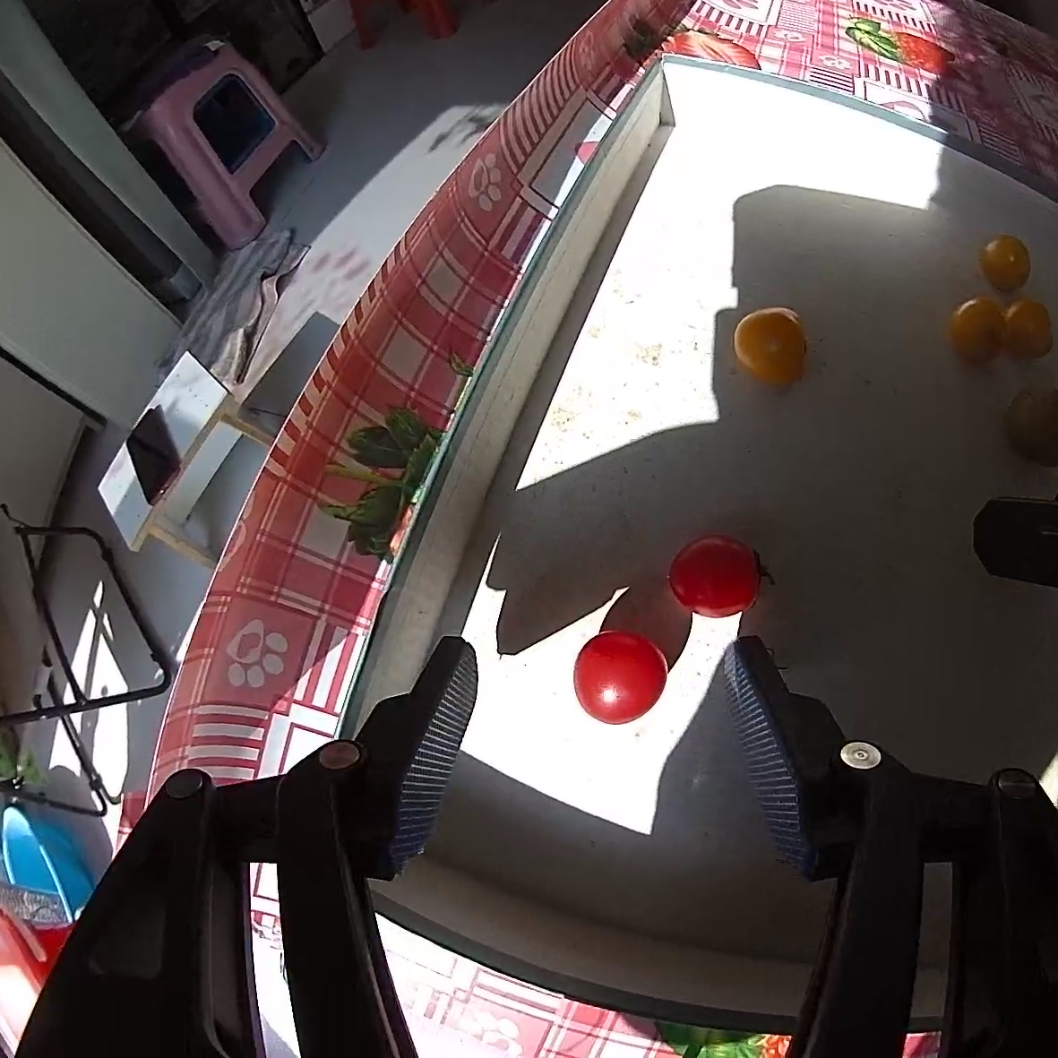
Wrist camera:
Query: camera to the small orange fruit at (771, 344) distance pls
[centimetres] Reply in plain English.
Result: Looking through the camera, the small orange fruit at (771, 344) is about 14.0cm away.
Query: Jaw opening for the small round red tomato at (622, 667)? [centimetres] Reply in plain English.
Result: The breadth of the small round red tomato at (622, 667) is about 2.0cm.
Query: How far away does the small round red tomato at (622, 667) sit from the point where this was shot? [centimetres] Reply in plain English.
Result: Measured from the camera, the small round red tomato at (622, 667) is 11.6cm away.
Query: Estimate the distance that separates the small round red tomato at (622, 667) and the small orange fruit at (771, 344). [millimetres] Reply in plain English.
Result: Measured point to point, the small round red tomato at (622, 667) and the small orange fruit at (771, 344) are 92mm apart.
